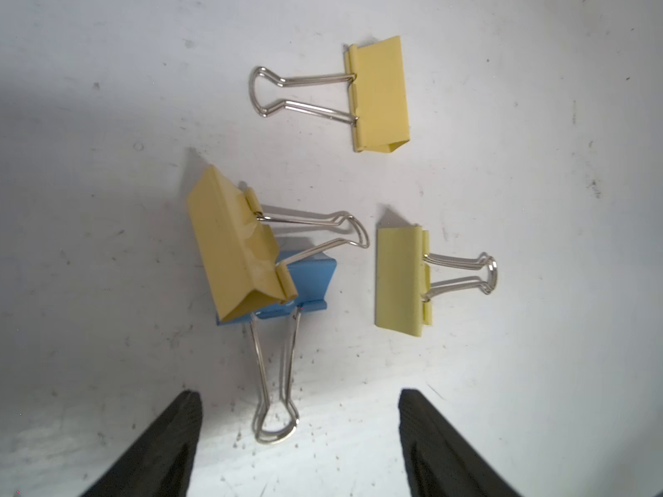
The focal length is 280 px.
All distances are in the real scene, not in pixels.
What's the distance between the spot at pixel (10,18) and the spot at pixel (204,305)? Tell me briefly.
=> 11.8 centimetres
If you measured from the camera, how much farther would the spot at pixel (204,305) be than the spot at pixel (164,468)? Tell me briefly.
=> Looks like 4.6 centimetres.
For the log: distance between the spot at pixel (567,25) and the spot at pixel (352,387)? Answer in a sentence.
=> That's roughly 34.2 centimetres.
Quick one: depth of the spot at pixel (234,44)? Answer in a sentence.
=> That's 12.2 centimetres.
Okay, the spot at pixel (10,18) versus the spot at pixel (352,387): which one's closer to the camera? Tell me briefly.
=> The spot at pixel (10,18).
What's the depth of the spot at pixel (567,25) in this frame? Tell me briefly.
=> Close to 26.8 centimetres.
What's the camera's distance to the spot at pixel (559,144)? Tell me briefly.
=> 25.5 centimetres, roughly.
